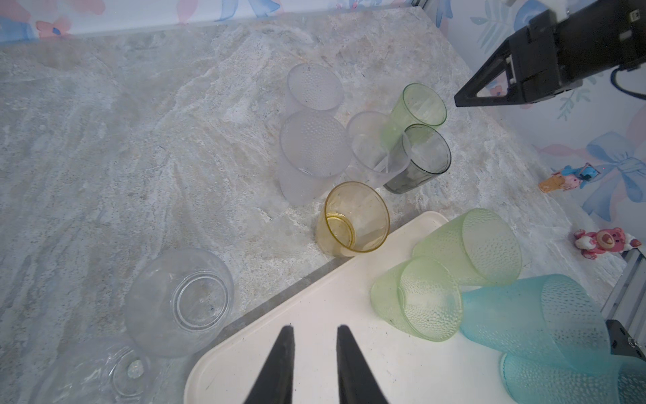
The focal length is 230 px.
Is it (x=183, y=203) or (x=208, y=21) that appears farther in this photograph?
(x=208, y=21)

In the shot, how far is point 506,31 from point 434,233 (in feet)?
1.786

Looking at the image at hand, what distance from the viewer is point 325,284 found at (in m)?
0.279

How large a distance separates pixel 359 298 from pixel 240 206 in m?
0.185

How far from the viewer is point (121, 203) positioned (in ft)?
0.838

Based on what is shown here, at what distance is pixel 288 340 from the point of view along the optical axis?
8.3cm

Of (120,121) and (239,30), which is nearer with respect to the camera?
(120,121)

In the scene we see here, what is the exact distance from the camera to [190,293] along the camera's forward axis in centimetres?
24.1

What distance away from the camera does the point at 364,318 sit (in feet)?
0.909

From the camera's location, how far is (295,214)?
0.304 m

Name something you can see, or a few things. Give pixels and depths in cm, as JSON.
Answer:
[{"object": "tray", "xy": [315, 297], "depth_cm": 27.0}]

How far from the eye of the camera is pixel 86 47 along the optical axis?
0.310m

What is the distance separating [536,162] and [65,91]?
0.812 metres

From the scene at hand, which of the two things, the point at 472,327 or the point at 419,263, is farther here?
the point at 472,327

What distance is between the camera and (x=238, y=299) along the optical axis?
0.253 meters

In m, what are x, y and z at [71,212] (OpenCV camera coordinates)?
(-0.262, 0.005, 0.240)

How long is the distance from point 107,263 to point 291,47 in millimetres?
411

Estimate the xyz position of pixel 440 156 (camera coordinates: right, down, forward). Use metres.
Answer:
(0.173, -0.067, 0.320)
